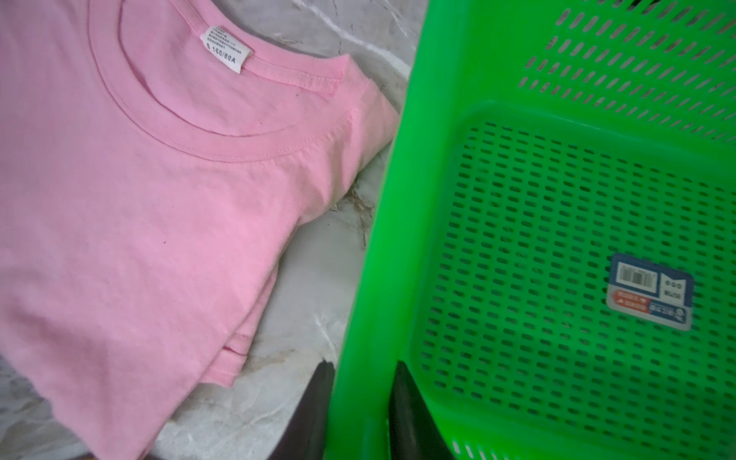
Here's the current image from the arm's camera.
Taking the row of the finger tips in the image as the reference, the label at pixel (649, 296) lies above it.
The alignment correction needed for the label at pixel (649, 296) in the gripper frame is 184 millimetres right and 23 millimetres down.
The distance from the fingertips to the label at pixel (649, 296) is 198 millimetres.
